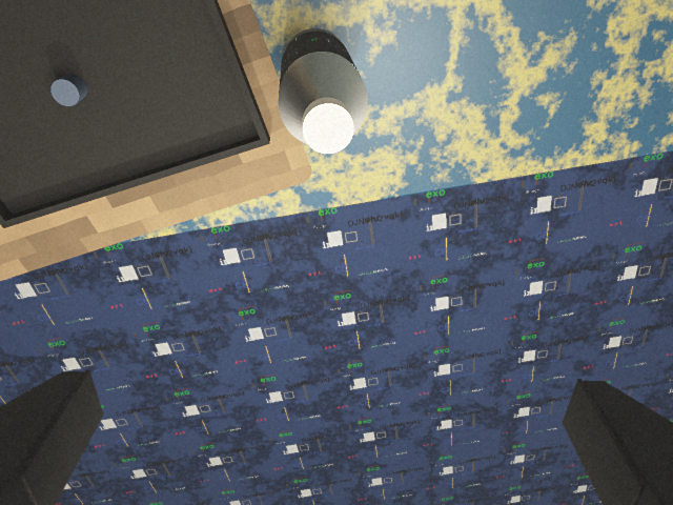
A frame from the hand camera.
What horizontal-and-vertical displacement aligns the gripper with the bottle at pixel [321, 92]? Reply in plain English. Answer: 10 mm left and 20 mm up should do it.
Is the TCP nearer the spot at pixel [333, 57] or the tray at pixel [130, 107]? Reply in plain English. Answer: It's the spot at pixel [333, 57] that's closer.
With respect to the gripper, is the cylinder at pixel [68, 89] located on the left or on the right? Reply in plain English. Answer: For the cylinder at pixel [68, 89], it's left.
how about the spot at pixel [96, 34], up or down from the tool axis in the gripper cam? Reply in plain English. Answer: Up from the camera's view.
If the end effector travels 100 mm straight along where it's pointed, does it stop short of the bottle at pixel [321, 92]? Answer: yes
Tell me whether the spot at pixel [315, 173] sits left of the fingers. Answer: yes
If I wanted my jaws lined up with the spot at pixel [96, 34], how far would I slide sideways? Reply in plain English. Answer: For the spot at pixel [96, 34]: 200 mm left.
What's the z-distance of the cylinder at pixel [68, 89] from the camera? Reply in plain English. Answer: I'd say 405 mm.
